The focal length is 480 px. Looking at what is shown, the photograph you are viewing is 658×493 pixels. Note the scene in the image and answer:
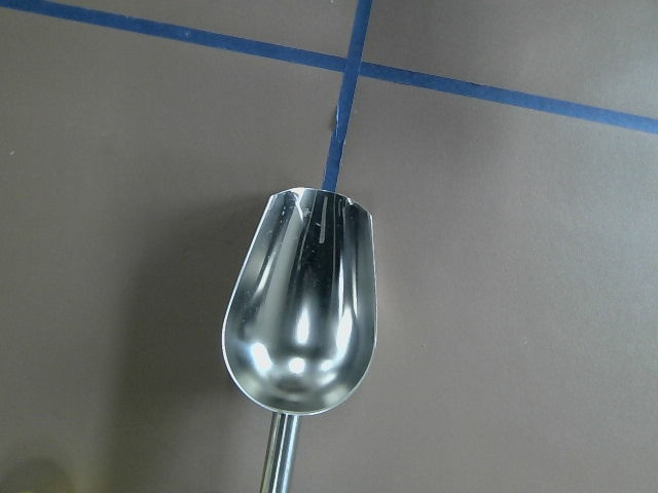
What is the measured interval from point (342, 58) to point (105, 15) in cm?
17.0

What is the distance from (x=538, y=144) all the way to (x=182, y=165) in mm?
256

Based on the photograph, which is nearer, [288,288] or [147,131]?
[288,288]

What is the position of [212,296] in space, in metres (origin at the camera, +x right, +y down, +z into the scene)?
(-0.085, 0.037, 0.343)

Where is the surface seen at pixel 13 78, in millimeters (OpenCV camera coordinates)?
(-224, -118, 335)

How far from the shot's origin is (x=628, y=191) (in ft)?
1.137

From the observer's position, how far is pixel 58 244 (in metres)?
0.340

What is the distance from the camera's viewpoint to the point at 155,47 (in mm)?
336

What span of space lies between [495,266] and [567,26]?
0.592ft

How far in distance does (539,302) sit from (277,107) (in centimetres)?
23.7

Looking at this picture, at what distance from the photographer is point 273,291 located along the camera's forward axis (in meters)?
0.316

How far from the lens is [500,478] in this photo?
1.157 feet

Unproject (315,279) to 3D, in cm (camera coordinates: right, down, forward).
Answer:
(-1.0, 2.4, 32.0)

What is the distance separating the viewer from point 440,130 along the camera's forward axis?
34.2 centimetres

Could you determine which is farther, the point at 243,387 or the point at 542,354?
the point at 542,354

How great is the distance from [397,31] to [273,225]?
0.164 meters

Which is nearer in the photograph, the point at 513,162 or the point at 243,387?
the point at 243,387

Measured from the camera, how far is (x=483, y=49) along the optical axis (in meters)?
0.340

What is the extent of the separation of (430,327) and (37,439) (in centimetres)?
29.8

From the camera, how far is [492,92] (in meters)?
0.341

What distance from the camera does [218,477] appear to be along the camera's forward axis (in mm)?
348
